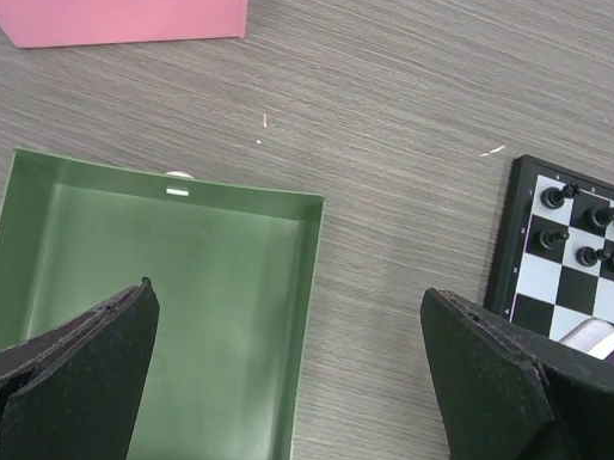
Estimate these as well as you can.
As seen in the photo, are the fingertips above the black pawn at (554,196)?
No.
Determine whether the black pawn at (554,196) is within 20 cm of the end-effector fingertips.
No.
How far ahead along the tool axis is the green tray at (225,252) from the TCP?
13.0 cm.
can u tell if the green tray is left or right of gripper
Left.
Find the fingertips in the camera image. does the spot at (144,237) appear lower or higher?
Higher.
